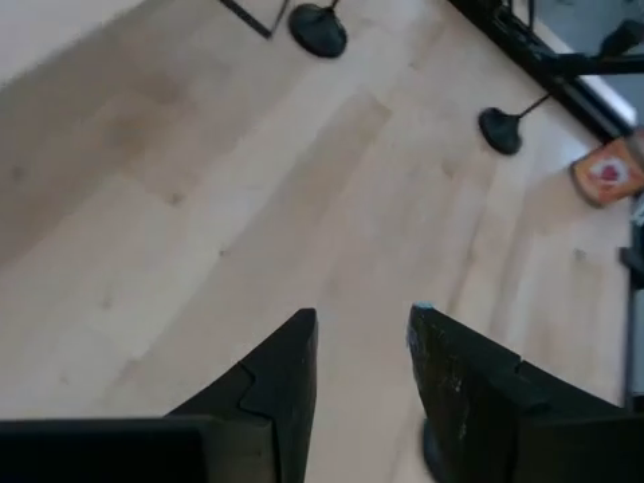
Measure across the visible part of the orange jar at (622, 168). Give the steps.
True span ≈ 7.2 cm
Opposite edges: (609, 143), (635, 193)
Span in the image = √((635 - 609)² + (193 - 143)²) = 56 px
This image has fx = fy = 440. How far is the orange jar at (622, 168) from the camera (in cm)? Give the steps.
Depth = focal length · true span / span in the image = 440 · 7.2 / 56 = 56.6 cm
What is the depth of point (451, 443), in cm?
8.2
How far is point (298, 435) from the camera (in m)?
0.08
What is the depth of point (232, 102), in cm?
37.8
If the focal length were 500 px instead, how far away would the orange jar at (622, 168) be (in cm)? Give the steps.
Depth = focal length · true span / span in the image = 500 · 7.2 / 56 = 64.3 cm
